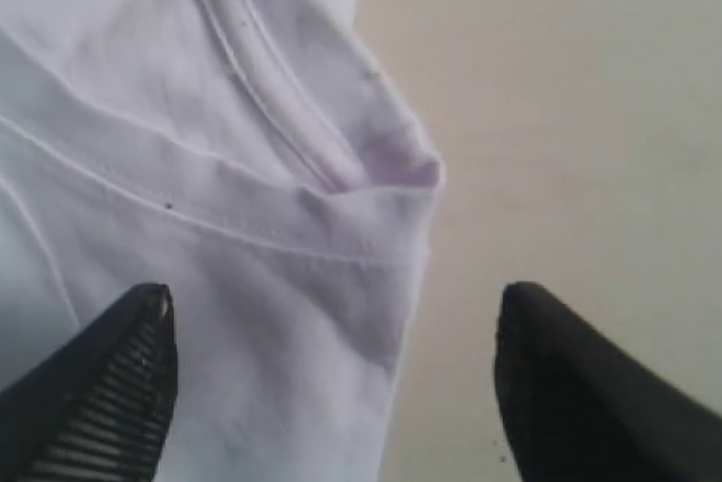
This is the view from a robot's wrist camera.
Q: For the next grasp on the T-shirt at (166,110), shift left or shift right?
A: left
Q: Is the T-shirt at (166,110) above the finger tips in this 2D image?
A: Yes
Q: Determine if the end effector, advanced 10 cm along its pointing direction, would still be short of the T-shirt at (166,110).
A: No
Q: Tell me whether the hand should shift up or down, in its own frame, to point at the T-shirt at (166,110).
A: Up
